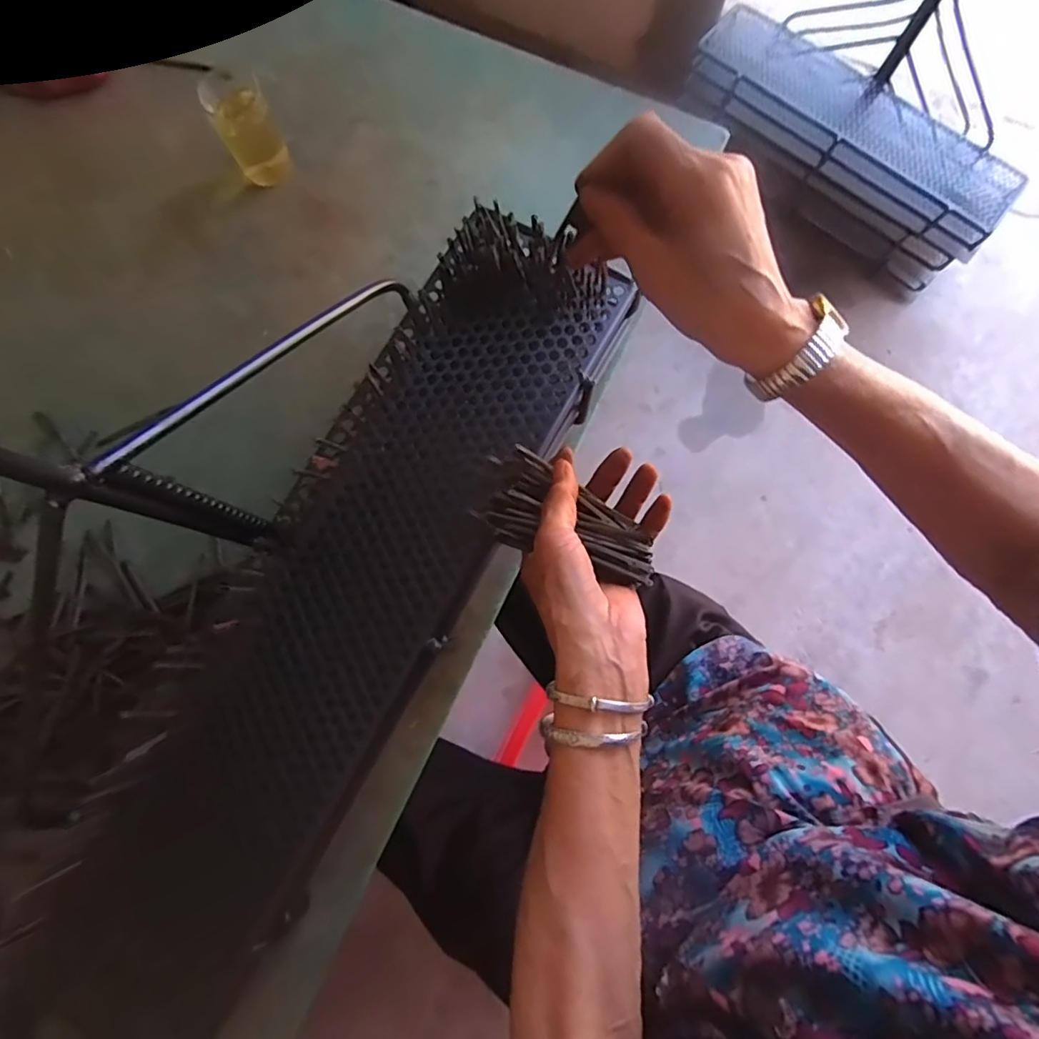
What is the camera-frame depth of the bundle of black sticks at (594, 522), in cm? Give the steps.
Edges: (492, 473), (650, 581)
Physical span parallel to the image plane ≈ 12.5 cm
Span in the image = √((650 - 492)² + (581 - 473)²) = 191 px
Focal length ≈ 550 px
Depth = focal length × physical span / span in the image = 550 × 12.5 / 191 = 36.0 cm
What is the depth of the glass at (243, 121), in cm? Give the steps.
Edges: (215, 70), (277, 184)
Physical span parallel to the image plane ≈ 11.9 cm
Span in the image = √((277 - 215)² + (184 - 70)²) = 130 px
Depth = focal length × physical span / span in the image = 550 × 11.9 / 130 = 50.3 cm
